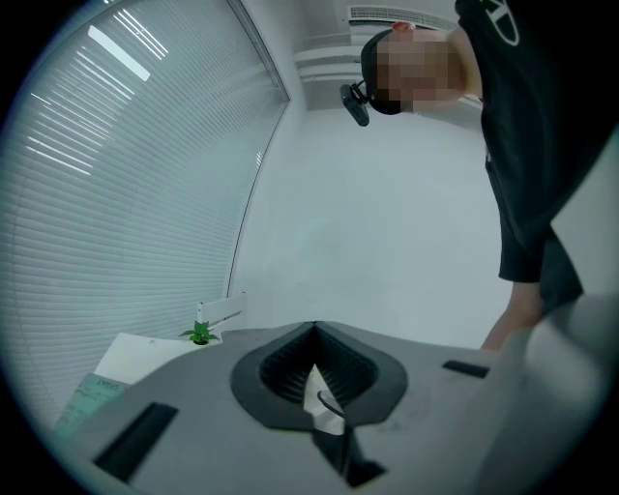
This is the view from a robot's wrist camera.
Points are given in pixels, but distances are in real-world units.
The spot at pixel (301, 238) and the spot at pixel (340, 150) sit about 771 mm from each other.
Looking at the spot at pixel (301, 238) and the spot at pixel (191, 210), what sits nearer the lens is the spot at pixel (191, 210).
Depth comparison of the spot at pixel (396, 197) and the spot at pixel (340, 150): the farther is the spot at pixel (340, 150).
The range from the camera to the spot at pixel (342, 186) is 973 mm.
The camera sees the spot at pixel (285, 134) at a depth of 966 mm.
